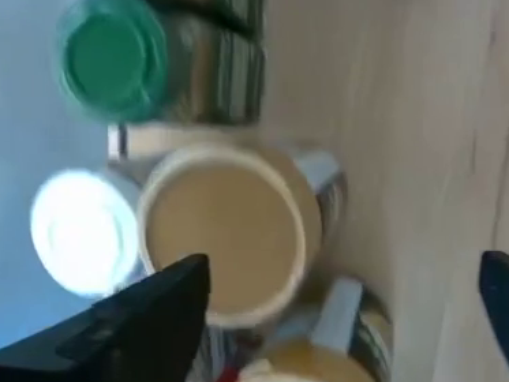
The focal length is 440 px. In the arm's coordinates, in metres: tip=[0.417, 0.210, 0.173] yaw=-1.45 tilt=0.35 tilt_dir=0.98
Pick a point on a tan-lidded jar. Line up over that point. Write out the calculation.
Tan-lidded jar: at (229, 233)
Spot straight below the gripper: (393, 201)
Error right in the picture ≈ -0.040 m
Error up in the picture ≈ 0.004 m
Picture right, in the arm's axes = (cos(yaw), sin(yaw)) = (cos(-1.45), sin(-1.45)) = (0.121, -0.993)
Picture up, in the arm's axes = (-sin(yaw), cos(yaw)) = (0.993, 0.121)
Move = error right × picture right + error up × picture up = -0.040 × (0.121, -0.993) + 0.004 × (0.993, 0.121) = (-0.001, 0.040) m
Goal = tip + move = (0.417, 0.210) + (-0.001, 0.040) = (0.416, 0.250) m
Length of the move = √((-0.001)² + 0.040²) = 0.040 m
Already lined up (within 0.02 m)? 0.040 ≥ 0.02, so no
